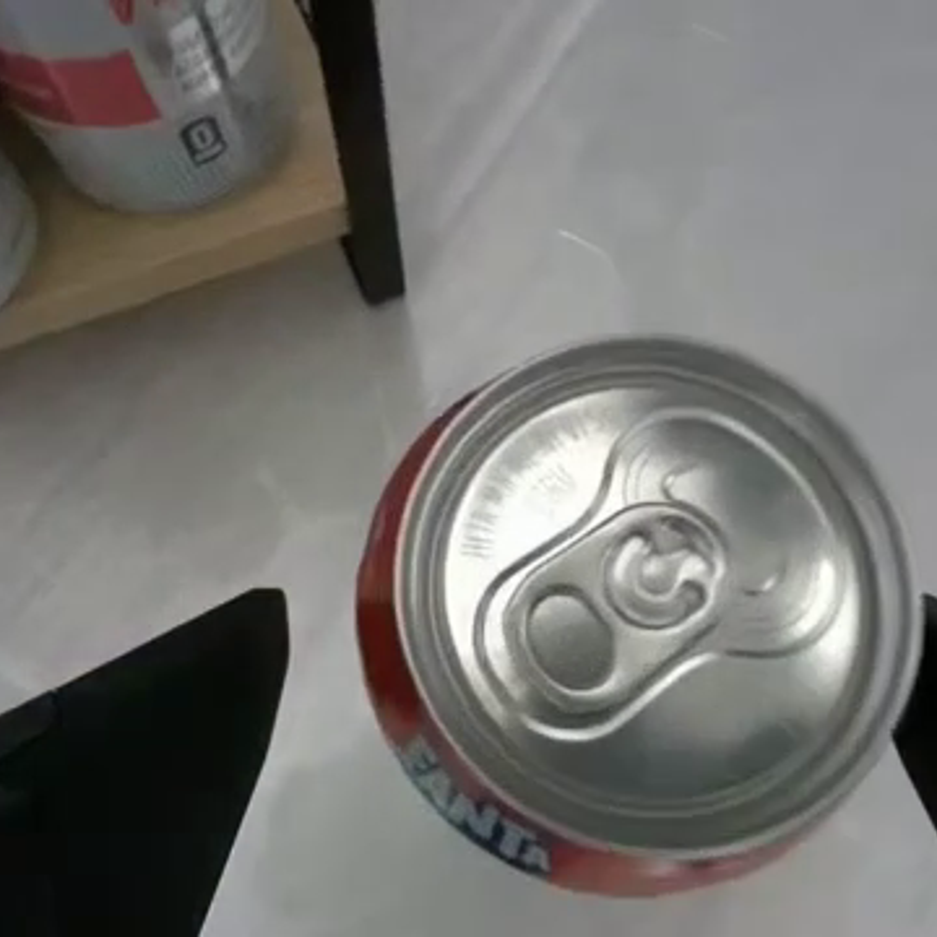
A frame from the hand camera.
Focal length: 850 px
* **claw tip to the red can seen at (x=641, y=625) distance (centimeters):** 3.0
